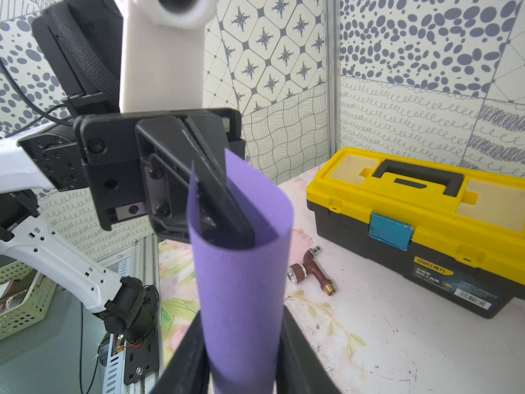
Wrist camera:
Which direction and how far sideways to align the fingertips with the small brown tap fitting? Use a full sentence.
To line the gripper up with the small brown tap fitting, it needs to move 0.131 metres to the right.
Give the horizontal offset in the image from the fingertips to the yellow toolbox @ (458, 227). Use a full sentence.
The arm's lateral step to align the jaws with the yellow toolbox is 0.326 metres to the right.
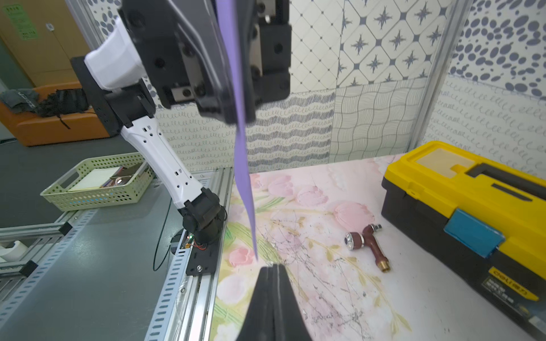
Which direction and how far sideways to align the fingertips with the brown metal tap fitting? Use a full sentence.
To line the gripper up with the brown metal tap fitting, it needs to move 0.201 metres to the right.
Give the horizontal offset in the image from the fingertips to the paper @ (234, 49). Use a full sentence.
The arm's lateral step to align the jaws with the paper @ (234, 49) is 0.014 metres to the left.
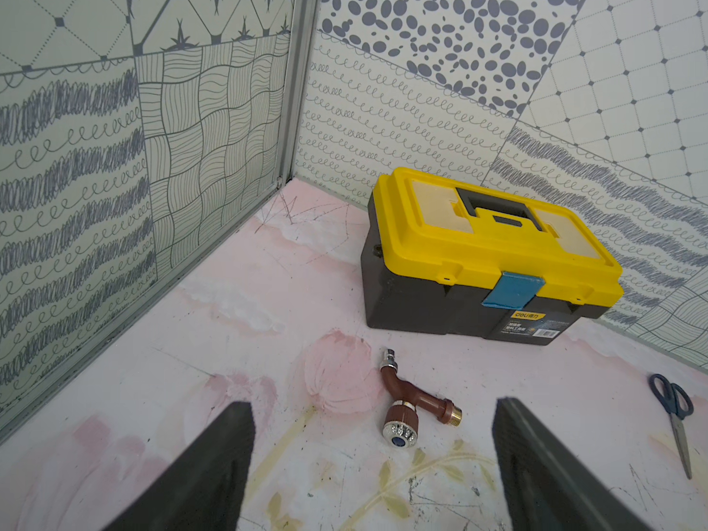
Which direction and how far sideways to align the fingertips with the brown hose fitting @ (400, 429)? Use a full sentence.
To line the gripper up with the brown hose fitting, it needs to move 0.030 metres to the right.
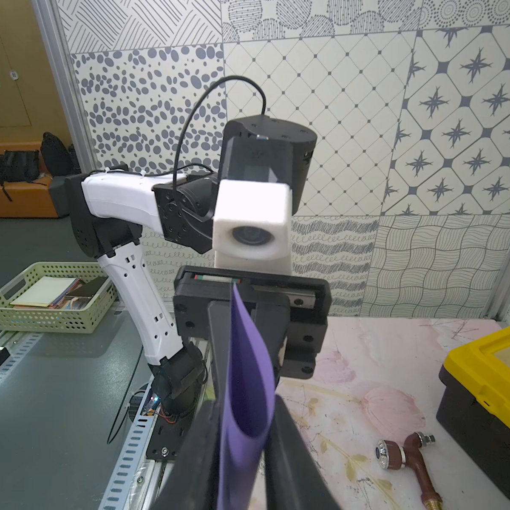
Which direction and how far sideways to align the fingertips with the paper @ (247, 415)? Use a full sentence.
To line the gripper up with the paper @ (247, 415), it needs to move 0.002 metres to the right.
